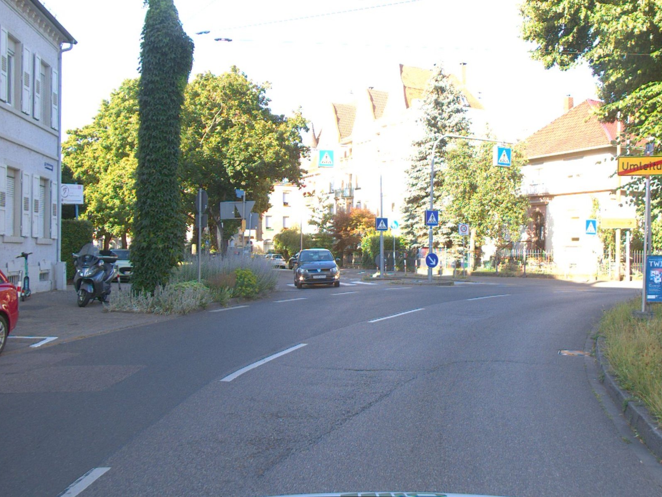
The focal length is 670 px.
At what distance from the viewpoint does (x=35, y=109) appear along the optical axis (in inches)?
832

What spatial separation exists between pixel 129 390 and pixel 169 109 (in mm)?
10480

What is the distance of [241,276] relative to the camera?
19.0m

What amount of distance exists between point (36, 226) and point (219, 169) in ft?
59.0

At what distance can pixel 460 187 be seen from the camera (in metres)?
39.4

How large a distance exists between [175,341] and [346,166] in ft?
224

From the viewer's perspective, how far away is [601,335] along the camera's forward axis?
1014cm

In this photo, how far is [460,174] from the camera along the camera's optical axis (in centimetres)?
3984

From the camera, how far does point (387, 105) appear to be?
66.4 metres

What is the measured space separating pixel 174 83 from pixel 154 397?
11.3m

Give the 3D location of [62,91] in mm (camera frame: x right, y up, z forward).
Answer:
(-9297, 5187, 23512)

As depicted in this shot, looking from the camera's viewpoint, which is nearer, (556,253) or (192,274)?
(192,274)

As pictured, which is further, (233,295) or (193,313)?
(233,295)

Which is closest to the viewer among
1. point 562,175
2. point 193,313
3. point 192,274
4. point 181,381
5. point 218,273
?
point 181,381

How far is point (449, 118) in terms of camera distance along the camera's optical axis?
47.2m

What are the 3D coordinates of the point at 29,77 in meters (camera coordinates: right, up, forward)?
(-9.12, 4.93, 20.63)

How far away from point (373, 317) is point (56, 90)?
15571 millimetres

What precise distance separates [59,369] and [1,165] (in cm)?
1253

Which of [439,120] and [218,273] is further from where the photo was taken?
[439,120]

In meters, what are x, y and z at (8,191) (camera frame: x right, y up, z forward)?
(-9.20, 1.54, 19.45)

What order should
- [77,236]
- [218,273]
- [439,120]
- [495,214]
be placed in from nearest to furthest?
[218,273]
[77,236]
[495,214]
[439,120]

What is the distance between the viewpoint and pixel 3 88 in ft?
61.2

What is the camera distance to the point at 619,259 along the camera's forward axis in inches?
1510
